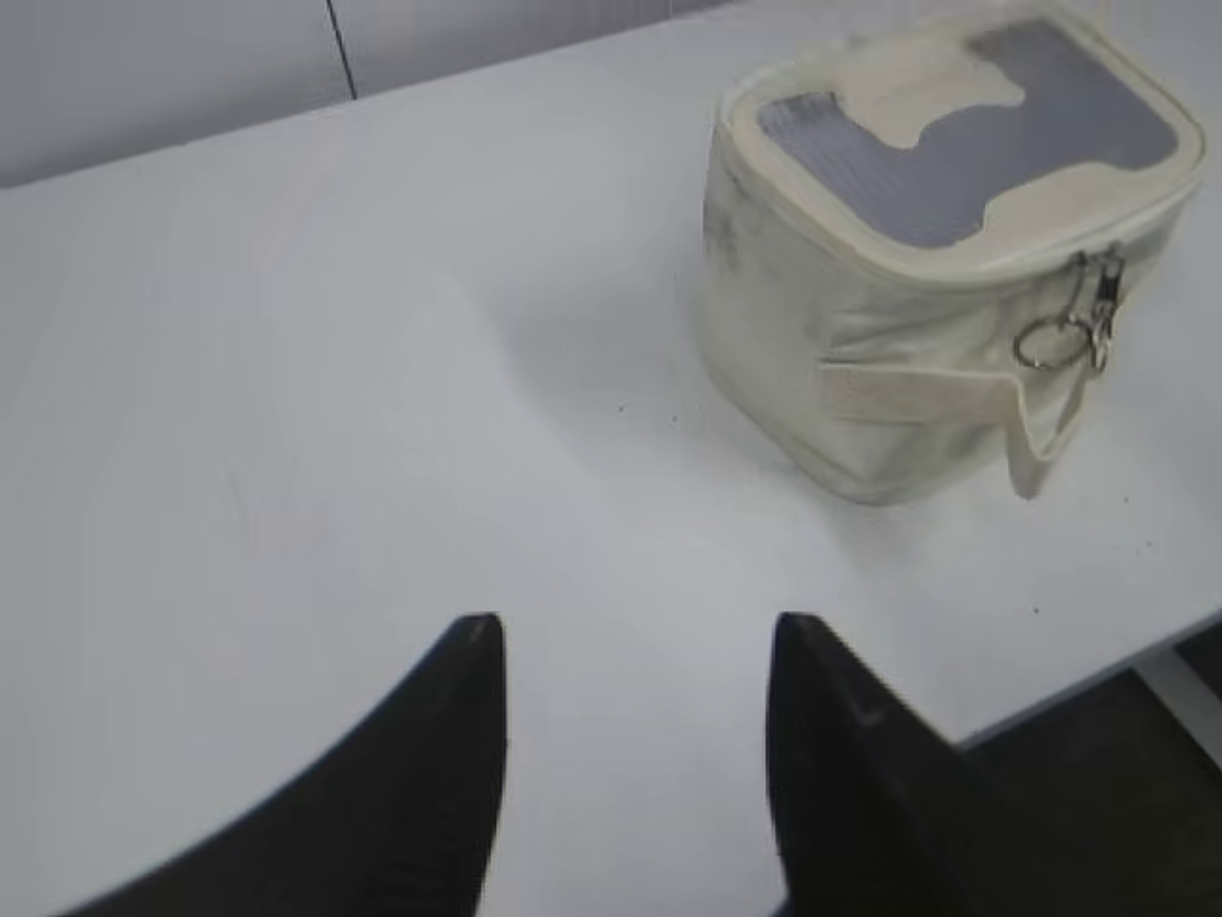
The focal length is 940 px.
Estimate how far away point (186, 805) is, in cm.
35.6
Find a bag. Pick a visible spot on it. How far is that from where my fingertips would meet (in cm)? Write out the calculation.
Where the fingertips would meet: at (632, 704), depth ≈ 12.0 cm
Bag: at (898, 365), depth ≈ 37.8 cm
Forward = object depth - fingertip depth = 37.8 - 12.0 = 25.8 cm
Right of the fingertips ≈ 11.3 cm
Down from the fingertips ≈ -6.0 cm
Total distance = sqrt(forward^2 + right^2 + down^2) = sqrt(25.8^2 + 11.3^2 + (-6.0)^2) = 28.8 cm
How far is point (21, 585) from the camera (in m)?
0.424
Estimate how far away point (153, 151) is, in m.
0.661
